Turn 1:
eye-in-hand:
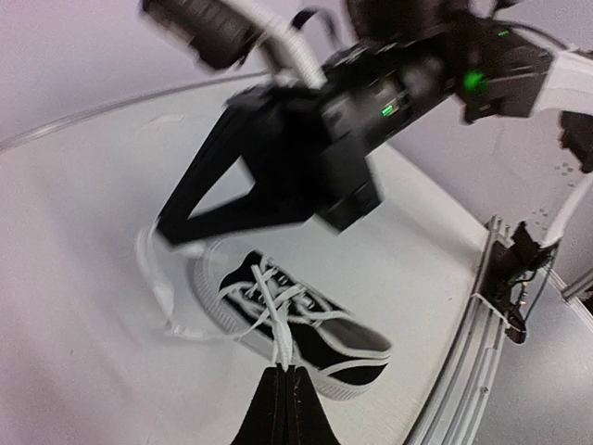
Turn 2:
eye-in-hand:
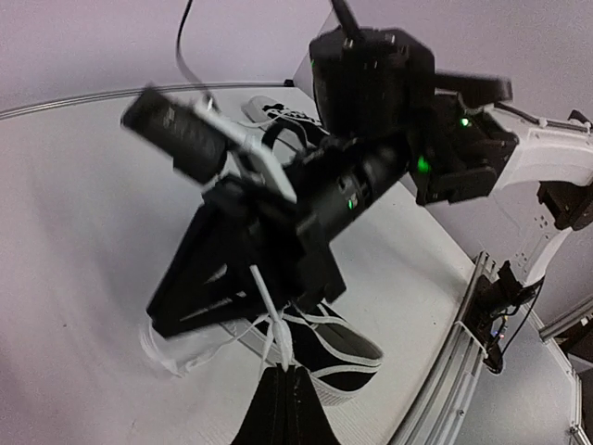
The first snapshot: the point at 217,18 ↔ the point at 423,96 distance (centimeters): 12
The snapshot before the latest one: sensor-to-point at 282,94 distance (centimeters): 15
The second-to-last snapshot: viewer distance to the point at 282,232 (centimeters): 46
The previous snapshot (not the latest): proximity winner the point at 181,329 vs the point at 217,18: point at 217,18
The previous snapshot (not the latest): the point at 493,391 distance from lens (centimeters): 36
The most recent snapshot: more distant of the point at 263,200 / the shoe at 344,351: shoe at 344,351
